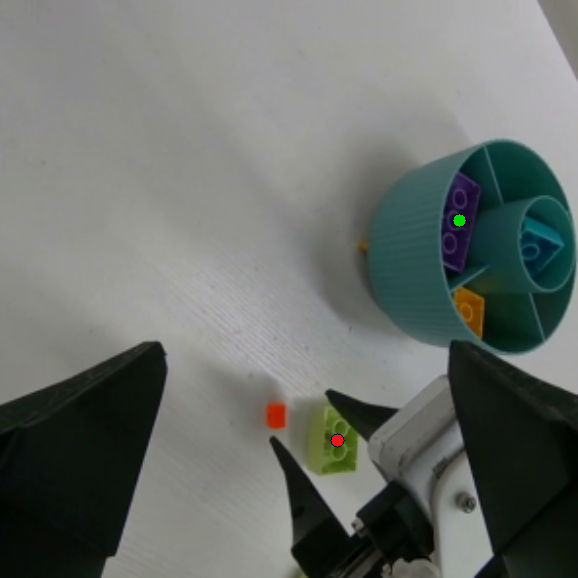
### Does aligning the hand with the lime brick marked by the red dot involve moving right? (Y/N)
Y

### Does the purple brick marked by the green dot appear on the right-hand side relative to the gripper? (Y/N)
Y

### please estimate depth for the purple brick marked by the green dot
About 0.318 m

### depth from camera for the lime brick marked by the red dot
About 0.337 m

